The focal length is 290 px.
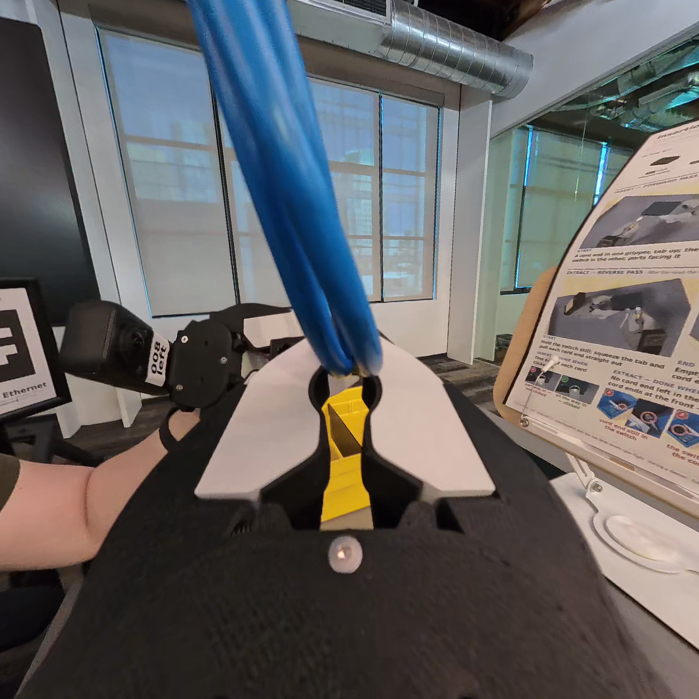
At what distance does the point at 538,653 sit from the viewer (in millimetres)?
40

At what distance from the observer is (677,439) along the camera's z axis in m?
0.27

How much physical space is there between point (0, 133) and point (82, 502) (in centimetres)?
135.0

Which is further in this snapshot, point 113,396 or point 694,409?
point 113,396

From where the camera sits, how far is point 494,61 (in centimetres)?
243.3

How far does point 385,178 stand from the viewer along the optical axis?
310.1 centimetres

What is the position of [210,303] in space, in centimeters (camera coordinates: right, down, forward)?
(-126.7, -41.7, 267.6)

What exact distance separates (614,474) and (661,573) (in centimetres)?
15.0

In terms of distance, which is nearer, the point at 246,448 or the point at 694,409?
the point at 246,448

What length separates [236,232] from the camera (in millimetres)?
2643

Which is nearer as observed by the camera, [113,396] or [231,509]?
[231,509]

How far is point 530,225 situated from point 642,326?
15.216 ft

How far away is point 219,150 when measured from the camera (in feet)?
8.10

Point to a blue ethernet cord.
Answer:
[287,189]

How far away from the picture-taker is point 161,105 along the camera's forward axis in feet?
7.44

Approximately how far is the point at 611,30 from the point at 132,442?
437.0 centimetres

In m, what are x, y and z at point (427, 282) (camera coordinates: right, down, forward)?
(0.949, -0.816, 3.580)

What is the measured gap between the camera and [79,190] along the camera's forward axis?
1.99 meters
